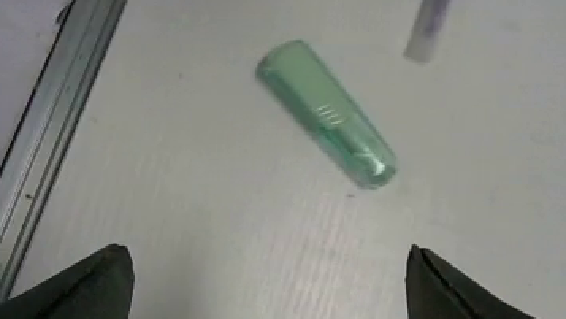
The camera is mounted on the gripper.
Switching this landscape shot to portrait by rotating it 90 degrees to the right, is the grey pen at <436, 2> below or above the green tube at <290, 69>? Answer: below
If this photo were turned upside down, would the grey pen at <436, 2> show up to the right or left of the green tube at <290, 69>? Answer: left
